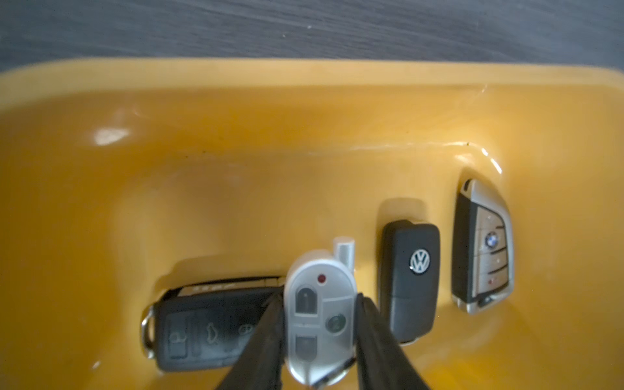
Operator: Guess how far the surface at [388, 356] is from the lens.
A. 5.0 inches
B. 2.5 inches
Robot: B
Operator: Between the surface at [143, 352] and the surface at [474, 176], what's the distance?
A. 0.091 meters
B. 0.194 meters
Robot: B
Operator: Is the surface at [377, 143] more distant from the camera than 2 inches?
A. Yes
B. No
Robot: A
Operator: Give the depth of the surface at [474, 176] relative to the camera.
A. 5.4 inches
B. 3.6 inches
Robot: A
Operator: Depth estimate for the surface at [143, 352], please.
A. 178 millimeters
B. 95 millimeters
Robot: B
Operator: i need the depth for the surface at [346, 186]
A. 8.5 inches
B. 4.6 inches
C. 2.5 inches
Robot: B
